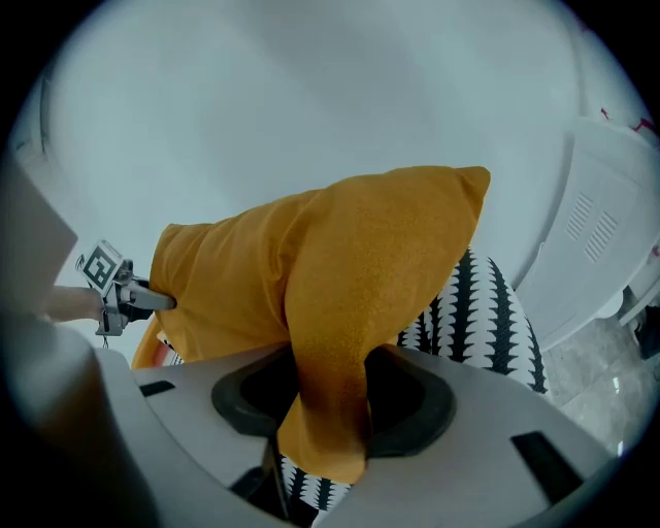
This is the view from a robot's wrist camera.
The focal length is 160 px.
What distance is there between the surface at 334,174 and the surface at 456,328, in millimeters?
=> roughly 364 millimeters
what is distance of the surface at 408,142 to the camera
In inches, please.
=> roughly 9.4 inches
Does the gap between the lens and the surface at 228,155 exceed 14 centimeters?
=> yep
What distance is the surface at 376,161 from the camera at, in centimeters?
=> roughly 27.6 centimeters
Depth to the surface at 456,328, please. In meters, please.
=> roughly 0.193 meters
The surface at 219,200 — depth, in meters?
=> roughly 0.378 meters
